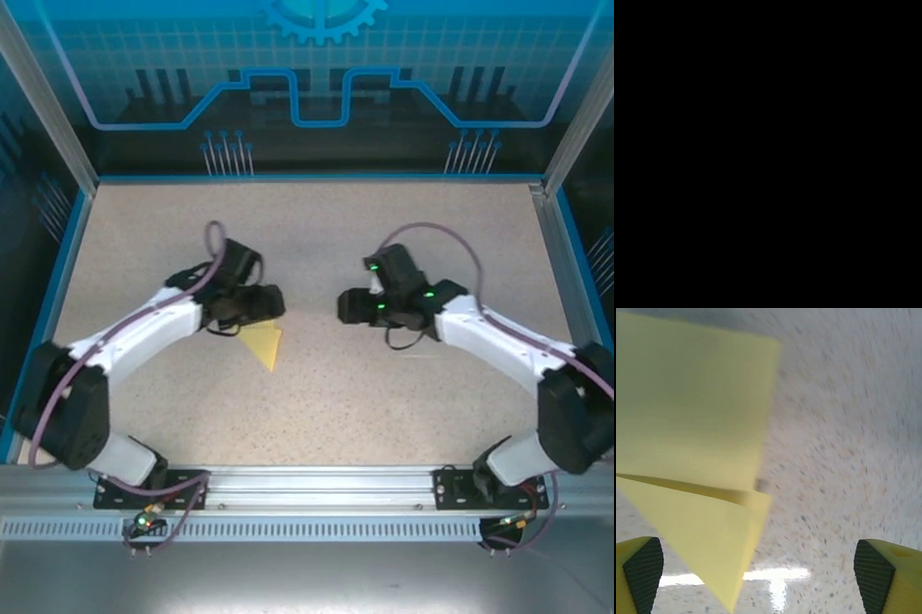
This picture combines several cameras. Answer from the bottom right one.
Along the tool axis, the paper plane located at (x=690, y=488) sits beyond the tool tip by 8.2 centimeters.
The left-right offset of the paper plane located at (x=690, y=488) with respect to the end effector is 4.7 centimeters to the left.
